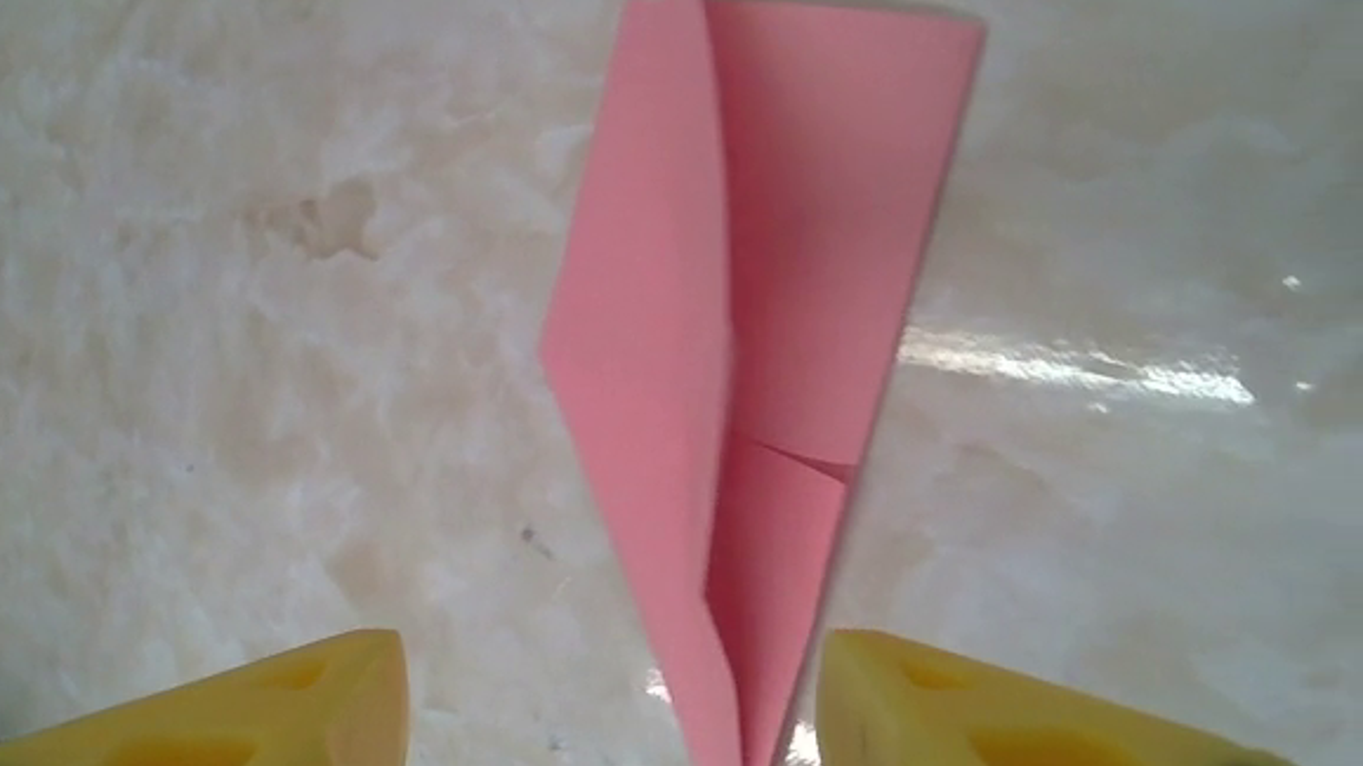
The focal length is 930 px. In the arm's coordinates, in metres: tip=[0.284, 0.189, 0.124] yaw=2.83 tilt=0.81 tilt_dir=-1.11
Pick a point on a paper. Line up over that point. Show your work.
Paper: at (774, 137)
Spot straight below the gripper: (951, 543)
Offset right in the image ≈ -0.036 m
Offset up in the image ≈ 0.089 m
Image right, in the arm's axes = (cos(yaw), sin(yaw)) = (cos(2.83), sin(2.83)) = (-0.952, 0.307)
Image up, in the arm's axes = (-sin(yaw), cos(yaw)) = (-0.307, -0.952)
Move = offset right · image right + offset up · image up = -0.036 · (-0.952, 0.307) + 0.089 · (-0.307, -0.952) = (0.007, -0.096) m
Target = tip + move = (0.284, 0.189) + (0.007, -0.096) = (0.291, 0.093) m
Length of the move = √(0.007² + (-0.096)²) = 0.096 m
Lined up before the move (within 0.02 m)? 0.096 ≥ 0.02, so no
